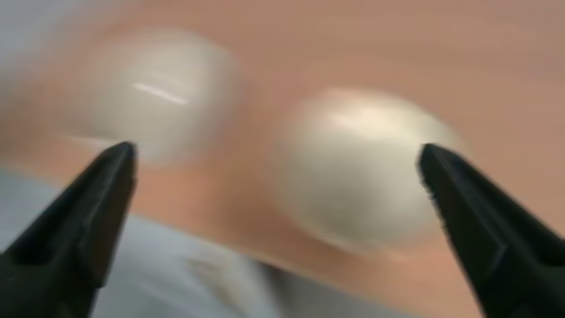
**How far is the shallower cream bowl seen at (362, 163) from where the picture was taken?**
The distance from the camera to the shallower cream bowl seen at (362, 163) is 35.4 cm.

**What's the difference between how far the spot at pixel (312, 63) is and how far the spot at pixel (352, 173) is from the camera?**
The range offset of the spot at pixel (312, 63) beyond the spot at pixel (352, 173) is 12.6 cm.

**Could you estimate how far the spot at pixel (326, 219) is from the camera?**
The spot at pixel (326, 219) sits 33.1 cm from the camera.

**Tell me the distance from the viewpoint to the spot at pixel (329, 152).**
The spot at pixel (329, 152) appears at a camera distance of 36.6 cm.

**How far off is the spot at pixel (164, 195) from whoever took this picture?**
The spot at pixel (164, 195) sits 38.8 cm from the camera.

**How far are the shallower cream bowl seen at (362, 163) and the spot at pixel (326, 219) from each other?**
The distance from the shallower cream bowl seen at (362, 163) to the spot at pixel (326, 219) is 6.5 cm.

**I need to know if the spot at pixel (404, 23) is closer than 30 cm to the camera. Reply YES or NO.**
NO

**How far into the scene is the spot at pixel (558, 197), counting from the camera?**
The distance between the lens and the spot at pixel (558, 197) is 30.4 cm.

